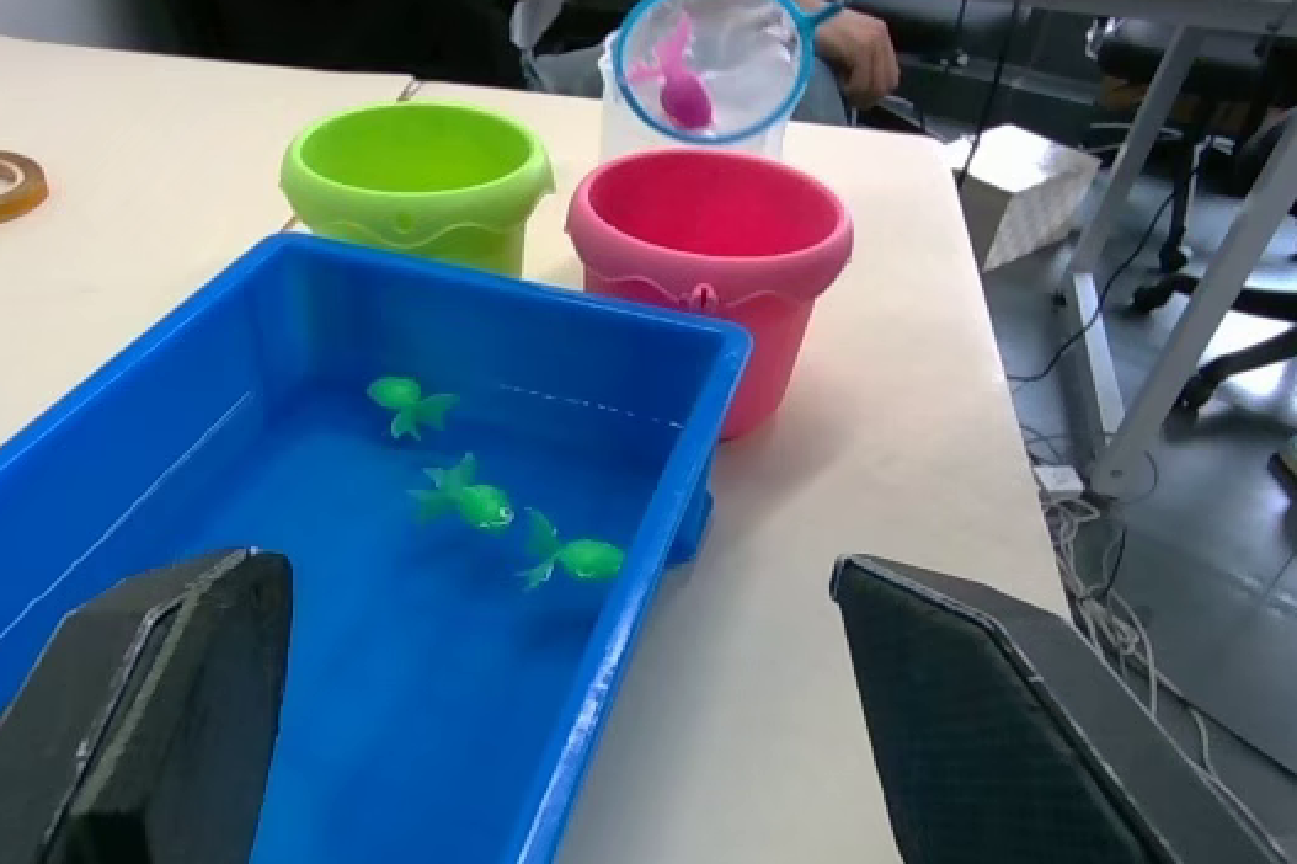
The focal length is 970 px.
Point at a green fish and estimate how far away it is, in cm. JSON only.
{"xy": [399, 395], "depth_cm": 35.9}
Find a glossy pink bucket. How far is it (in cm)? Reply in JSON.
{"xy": [732, 235], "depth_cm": 39.8}
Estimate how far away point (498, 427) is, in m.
0.360
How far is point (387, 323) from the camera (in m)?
0.353
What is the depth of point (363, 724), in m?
0.262
